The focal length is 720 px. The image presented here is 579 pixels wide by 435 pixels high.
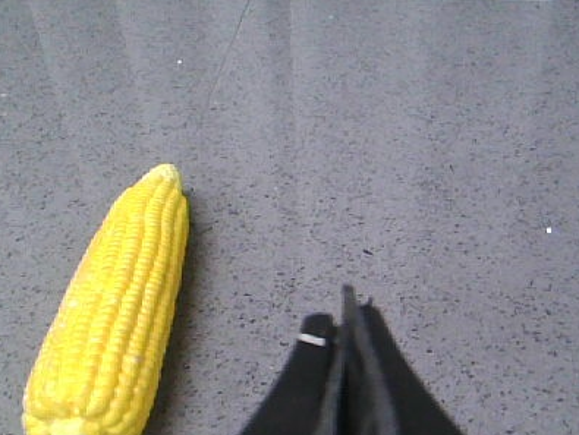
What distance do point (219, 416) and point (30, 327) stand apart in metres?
0.112

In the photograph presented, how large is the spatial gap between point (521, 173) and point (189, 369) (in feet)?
0.791

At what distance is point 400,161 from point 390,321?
13.9 cm

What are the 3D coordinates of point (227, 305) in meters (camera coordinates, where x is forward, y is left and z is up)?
(0.377, 0.031, -0.045)

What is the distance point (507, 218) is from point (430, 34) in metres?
0.250

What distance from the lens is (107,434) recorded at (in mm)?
293

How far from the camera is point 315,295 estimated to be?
0.379 m

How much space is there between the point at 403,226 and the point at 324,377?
33.2cm

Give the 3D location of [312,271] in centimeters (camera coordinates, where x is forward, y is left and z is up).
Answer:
(39.2, -1.3, -2.9)

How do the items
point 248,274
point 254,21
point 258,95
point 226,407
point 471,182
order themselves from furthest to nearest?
point 254,21 > point 258,95 > point 471,182 > point 248,274 > point 226,407

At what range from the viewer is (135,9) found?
2.204ft

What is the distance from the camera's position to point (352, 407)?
0.090 metres

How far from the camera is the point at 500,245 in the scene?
15.79 inches

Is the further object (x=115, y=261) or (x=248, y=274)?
(x=248, y=274)

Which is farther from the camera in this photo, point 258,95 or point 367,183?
point 258,95

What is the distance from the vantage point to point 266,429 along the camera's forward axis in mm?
81

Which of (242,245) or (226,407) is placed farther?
(242,245)

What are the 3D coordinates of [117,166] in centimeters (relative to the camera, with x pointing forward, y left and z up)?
(47.6, 11.1, 3.4)

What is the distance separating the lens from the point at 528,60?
0.567 metres

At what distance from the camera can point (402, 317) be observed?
364 mm

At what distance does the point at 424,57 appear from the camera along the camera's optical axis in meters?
0.578

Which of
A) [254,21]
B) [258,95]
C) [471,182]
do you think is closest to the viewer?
[471,182]
